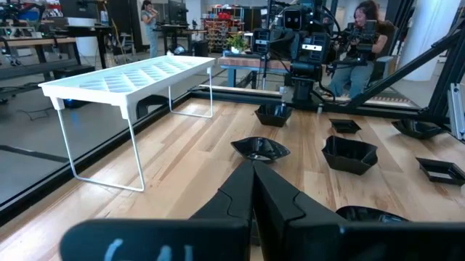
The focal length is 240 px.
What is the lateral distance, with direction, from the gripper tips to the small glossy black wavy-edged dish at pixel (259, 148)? 3.7 cm right
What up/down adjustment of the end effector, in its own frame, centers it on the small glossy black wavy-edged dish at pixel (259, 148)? 13.2 cm down
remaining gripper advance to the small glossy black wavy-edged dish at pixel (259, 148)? about 33.1 cm
